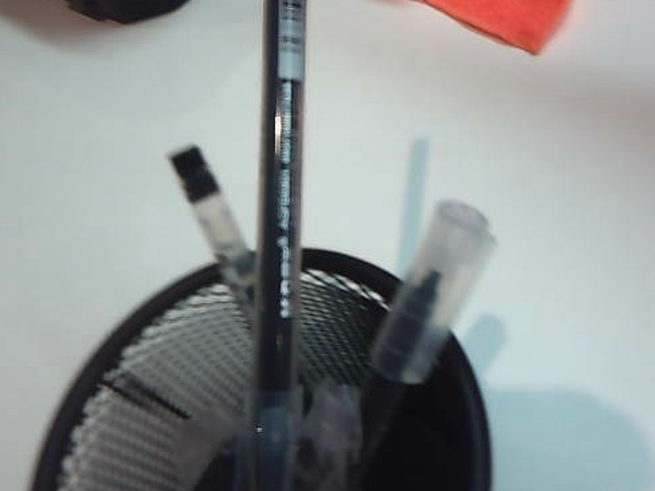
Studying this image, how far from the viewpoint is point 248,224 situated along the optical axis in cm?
27.8

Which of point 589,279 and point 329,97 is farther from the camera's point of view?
point 329,97

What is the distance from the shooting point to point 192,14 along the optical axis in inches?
15.09

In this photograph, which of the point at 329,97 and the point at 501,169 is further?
the point at 329,97

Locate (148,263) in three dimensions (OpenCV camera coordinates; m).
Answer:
(-0.083, 0.008, 0.282)

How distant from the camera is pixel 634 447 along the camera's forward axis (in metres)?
0.190

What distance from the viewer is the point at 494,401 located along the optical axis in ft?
0.681

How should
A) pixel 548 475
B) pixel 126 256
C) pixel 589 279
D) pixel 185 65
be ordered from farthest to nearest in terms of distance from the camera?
1. pixel 185 65
2. pixel 126 256
3. pixel 589 279
4. pixel 548 475

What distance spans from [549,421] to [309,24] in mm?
248

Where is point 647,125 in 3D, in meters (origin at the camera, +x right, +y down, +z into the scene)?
(0.131, -0.049, 0.249)

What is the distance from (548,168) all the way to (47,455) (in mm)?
206

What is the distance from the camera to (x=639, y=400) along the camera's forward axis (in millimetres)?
196

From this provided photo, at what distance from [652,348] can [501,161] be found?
0.310 ft

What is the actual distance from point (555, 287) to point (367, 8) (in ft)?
0.649

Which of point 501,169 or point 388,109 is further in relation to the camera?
point 388,109

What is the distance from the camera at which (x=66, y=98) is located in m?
0.369

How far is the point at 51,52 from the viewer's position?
0.403m

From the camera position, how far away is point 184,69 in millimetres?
354

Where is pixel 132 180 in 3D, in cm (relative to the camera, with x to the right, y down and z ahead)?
(-10.1, -3.4, 31.5)

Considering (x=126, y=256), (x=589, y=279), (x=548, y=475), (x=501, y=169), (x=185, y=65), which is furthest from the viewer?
(x=185, y=65)

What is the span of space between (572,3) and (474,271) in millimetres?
160

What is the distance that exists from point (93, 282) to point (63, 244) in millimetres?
33

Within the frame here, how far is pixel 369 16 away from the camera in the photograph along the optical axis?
0.334 metres
